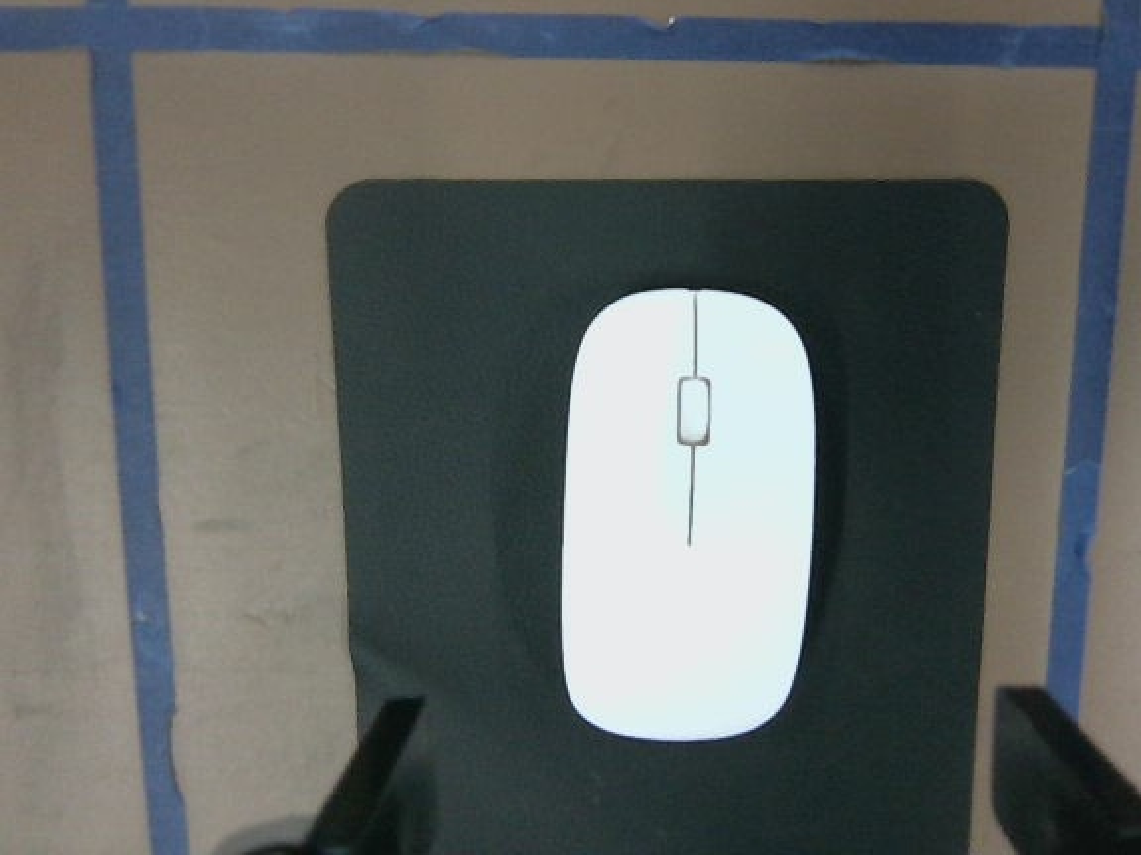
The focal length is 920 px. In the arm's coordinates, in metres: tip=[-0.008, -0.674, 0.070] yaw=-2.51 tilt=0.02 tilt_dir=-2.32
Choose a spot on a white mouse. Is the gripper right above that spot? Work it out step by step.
White mouse: pixel (689, 508)
Where the gripper would land: (686, 603)
Gap right in the picture ~ 0.001 m
Gap up in the picture ~ 0.024 m
Picture right, in the arm's axes = (cos(yaw), sin(yaw)) = (cos(-2.51), sin(-2.51)) = (-0.807, -0.590)
Picture up, in the arm's axes = (-sin(yaw), cos(yaw)) = (0.590, -0.807)
Move = gap right * picture right + gap up * picture up = 0.001 * (-0.807, -0.590) + 0.024 * (0.590, -0.807) = (0.013, -0.020) m
Goal = tip + move = (-0.008, -0.674) + (0.013, -0.020) = (0.005, -0.694) m
Length of the move = sqrt(0.013**2 + (-0.020)**2) = 0.024 m
Lined up (within 0.02 m)? 0.024 >= 0.02, so no
